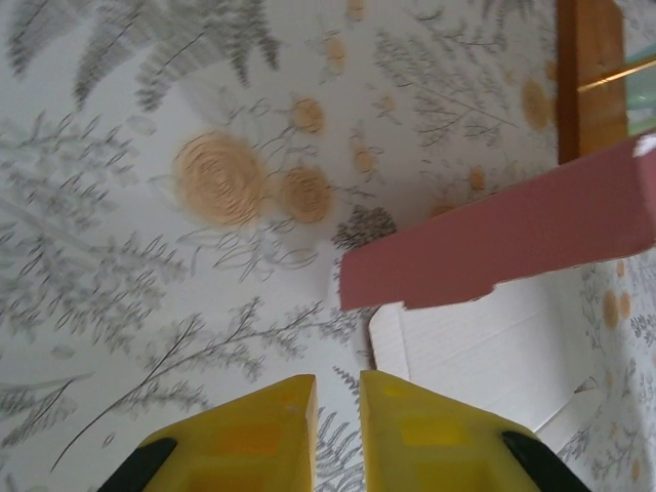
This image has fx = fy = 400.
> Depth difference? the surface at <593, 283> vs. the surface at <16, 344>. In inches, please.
10.1 inches
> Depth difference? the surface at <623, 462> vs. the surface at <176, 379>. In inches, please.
9.2 inches
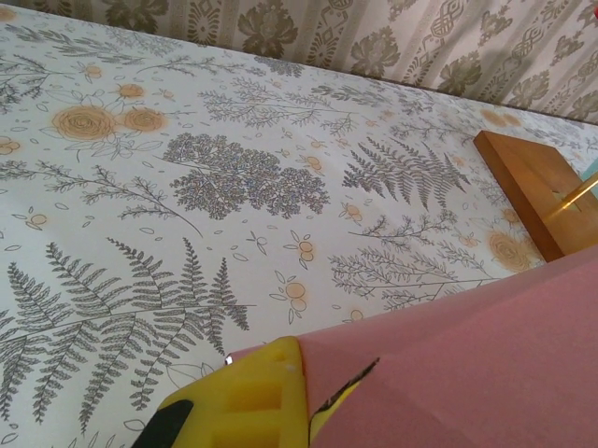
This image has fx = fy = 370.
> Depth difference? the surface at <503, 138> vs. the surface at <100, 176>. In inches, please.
7.6 inches
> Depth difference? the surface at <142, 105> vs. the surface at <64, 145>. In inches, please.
2.0 inches
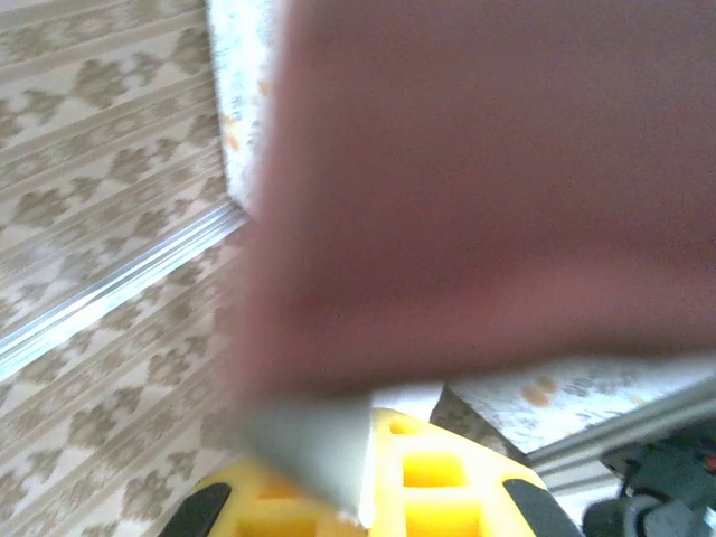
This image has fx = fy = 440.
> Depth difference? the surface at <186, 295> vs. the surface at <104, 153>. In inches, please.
7.9 inches
